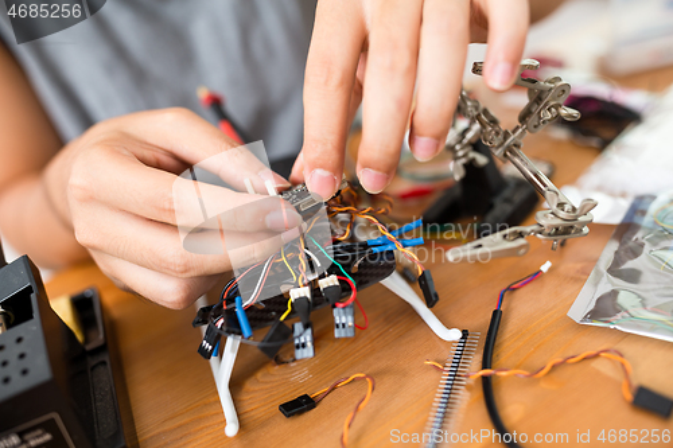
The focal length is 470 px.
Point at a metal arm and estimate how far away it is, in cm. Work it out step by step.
Location: (512, 152)
Edges: (521, 63), (526, 249)
Size in pixels = √((526 − 521)² + (249 − 63)²) = 186 px
True size ≈ 9.9 cm
Depth = focal length × true size / size in pixels = 470 × 9.9 / 186 = 25.0 cm
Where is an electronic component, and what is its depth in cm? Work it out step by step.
Location: (451, 385)
Edges: (428, 447), (470, 332)
Size in pixels = √((470 − 428)² + (447 − 332)²) = 122 px
True size ≈ 5.7 cm
Depth = focal length × true size / size in pixels = 470 × 5.7 / 122 = 22.0 cm
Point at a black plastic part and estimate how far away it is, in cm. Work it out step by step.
Location: (485, 198)
Edges: (426, 210), (536, 191)
Size in pixels = √((536 − 426)² + (210 − 191)²) = 112 px
True size ≈ 7.7 cm
Depth = focal length × true size / size in pixels = 470 × 7.7 / 112 = 32.3 cm
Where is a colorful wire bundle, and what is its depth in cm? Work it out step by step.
Location: (557, 362)
Edges: (426, 362), (630, 367)
Size in pixels = √((630 − 426)² + (367 − 362)²) = 204 px
True size ≈ 8.9 cm
Depth = focal length × true size / size in pixels = 470 × 8.9 / 204 = 20.5 cm
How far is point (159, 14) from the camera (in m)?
0.417
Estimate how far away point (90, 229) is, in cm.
26.3
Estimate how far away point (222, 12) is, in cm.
43.0
